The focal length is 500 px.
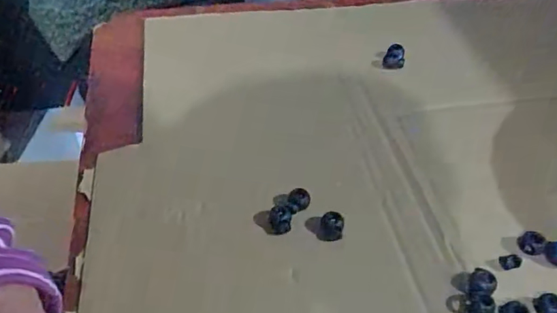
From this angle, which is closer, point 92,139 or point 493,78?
point 92,139

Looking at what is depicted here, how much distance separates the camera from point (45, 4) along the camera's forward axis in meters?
0.843

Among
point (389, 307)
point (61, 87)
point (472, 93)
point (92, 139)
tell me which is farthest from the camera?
point (61, 87)

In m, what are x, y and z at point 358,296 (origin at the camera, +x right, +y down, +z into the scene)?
(0.050, 0.087, 0.312)

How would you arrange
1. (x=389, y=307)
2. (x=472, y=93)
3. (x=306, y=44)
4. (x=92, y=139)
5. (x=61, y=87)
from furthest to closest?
(x=61, y=87), (x=306, y=44), (x=472, y=93), (x=92, y=139), (x=389, y=307)

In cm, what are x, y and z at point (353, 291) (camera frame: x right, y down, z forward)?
(4.6, 8.4, 31.3)

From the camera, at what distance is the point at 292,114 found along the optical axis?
0.479 metres

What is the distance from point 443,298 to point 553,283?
7.6 centimetres

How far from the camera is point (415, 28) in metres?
0.515

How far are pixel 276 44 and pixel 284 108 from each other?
8.4 cm

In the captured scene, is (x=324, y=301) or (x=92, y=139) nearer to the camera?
(x=324, y=301)

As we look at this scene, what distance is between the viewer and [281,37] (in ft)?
1.742

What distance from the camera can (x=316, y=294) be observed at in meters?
0.315

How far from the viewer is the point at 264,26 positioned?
54.2 centimetres

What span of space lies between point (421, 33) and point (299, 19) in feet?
0.429

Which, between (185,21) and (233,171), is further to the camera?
(185,21)

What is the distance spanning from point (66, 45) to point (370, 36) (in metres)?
0.585

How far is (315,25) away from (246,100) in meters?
0.126

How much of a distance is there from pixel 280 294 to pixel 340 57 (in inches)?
10.55

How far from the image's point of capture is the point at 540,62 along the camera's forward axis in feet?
1.494

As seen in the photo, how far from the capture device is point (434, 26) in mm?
519

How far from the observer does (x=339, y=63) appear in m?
0.495

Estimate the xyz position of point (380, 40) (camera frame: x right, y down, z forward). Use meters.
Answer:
(0.102, -0.115, 0.500)
